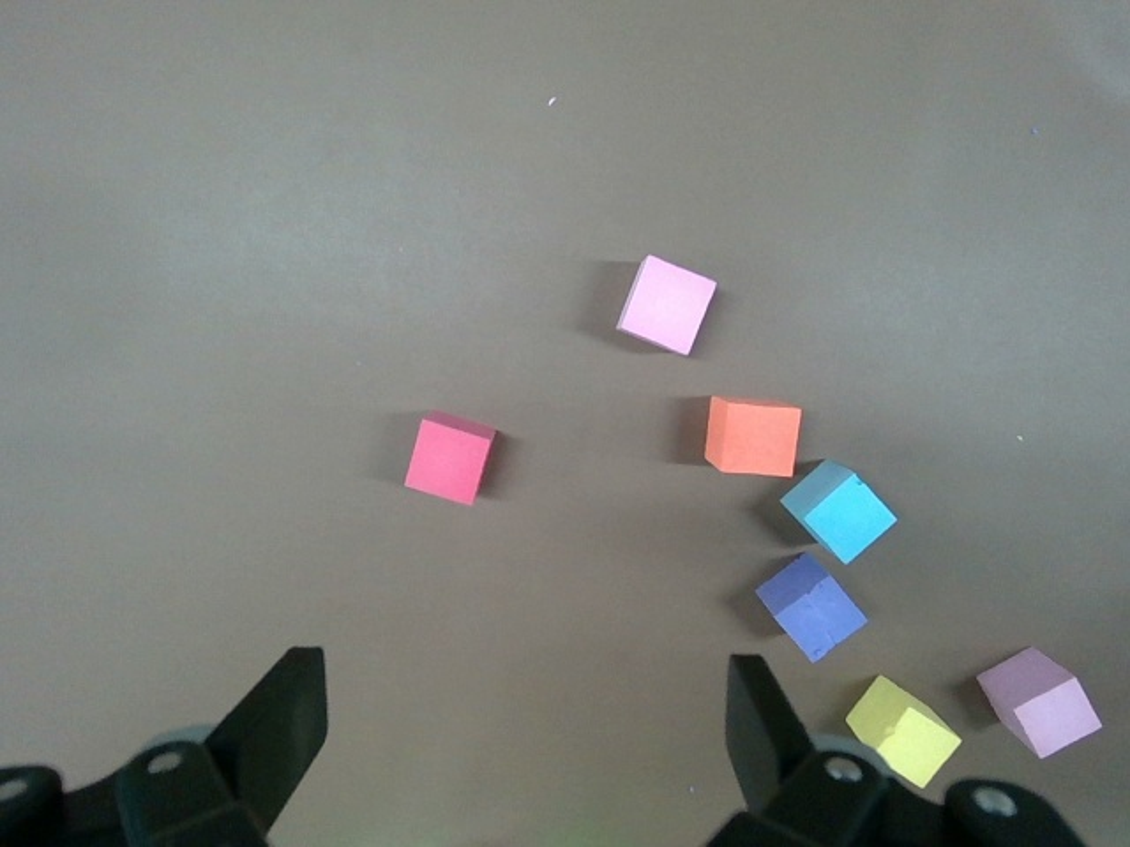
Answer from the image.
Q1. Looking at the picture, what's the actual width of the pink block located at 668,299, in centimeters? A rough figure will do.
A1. About 6 cm.

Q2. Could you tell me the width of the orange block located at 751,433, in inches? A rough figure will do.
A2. About 3 in.

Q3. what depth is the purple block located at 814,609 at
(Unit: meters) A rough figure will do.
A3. About 0.60 m.

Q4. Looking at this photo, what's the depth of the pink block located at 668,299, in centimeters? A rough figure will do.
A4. About 55 cm.

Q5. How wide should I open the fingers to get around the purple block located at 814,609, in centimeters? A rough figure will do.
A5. About 8 cm.

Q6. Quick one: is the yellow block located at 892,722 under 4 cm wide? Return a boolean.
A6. False

